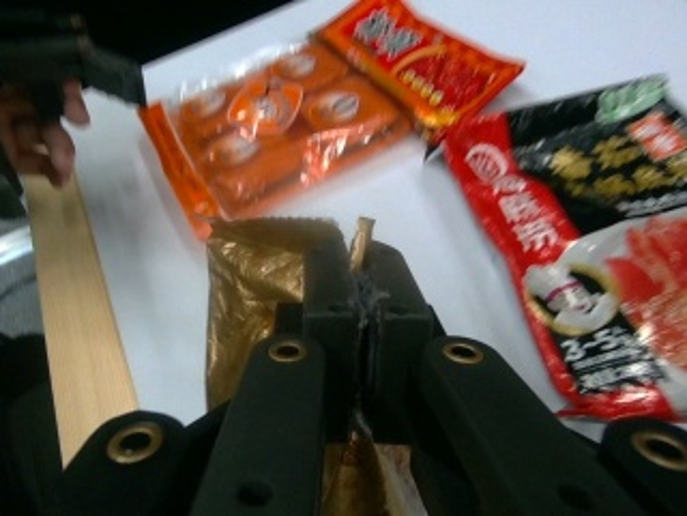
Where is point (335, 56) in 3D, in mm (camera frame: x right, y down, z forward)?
(-7, -166, 387)

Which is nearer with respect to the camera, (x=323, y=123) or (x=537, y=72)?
(x=323, y=123)

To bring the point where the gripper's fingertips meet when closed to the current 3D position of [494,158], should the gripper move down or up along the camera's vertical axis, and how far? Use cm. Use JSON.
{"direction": "up", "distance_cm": 6.8}

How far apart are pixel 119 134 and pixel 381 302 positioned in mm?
385

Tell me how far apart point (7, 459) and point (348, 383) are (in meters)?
0.318

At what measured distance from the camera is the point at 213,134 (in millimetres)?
340

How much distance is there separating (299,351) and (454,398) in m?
0.024

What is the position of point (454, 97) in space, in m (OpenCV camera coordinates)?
(0.079, -0.116, 0.346)

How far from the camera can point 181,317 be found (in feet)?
0.909

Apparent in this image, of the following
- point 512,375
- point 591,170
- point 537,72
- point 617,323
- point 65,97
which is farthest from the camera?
point 537,72

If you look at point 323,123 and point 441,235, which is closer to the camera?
point 441,235

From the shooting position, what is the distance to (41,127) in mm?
264

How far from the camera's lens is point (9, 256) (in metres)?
1.238

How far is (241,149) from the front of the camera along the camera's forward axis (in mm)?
326

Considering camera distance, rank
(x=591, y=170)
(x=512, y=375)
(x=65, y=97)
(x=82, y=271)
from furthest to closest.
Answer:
(x=82, y=271) → (x=591, y=170) → (x=65, y=97) → (x=512, y=375)

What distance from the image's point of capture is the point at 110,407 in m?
0.258

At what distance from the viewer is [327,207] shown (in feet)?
1.032

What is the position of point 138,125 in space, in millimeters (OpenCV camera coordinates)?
(-180, -116, 393)

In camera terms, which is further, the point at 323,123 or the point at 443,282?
the point at 323,123

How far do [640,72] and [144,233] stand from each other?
37.5 centimetres

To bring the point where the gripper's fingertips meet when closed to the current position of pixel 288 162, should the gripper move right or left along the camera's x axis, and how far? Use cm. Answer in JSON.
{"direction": "left", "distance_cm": 3.7}

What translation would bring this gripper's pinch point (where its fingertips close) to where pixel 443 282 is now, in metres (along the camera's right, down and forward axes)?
(0.057, 0.008, 0.159)

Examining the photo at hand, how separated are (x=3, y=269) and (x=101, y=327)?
1.216 m

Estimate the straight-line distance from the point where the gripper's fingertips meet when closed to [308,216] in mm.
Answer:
203

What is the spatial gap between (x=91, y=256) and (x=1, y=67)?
0.139 metres

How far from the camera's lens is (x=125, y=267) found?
304 millimetres

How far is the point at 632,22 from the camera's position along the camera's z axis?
0.390m
